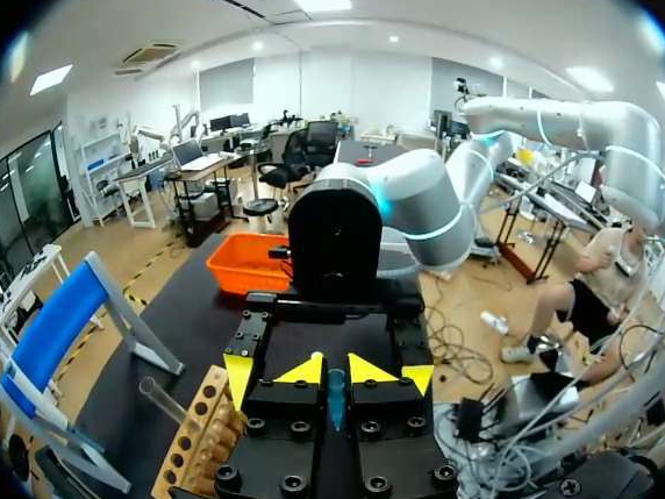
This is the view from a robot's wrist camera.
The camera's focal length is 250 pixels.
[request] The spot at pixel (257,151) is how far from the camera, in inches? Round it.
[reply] approximately 93 inches
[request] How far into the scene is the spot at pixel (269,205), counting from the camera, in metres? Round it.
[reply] approximately 2.02 metres
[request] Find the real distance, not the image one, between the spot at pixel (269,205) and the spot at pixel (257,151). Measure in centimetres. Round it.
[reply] approximately 77 centimetres
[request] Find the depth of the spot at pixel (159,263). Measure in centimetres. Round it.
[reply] approximately 193 centimetres
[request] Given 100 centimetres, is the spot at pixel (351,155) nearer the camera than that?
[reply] nope
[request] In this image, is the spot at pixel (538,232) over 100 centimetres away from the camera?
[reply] yep
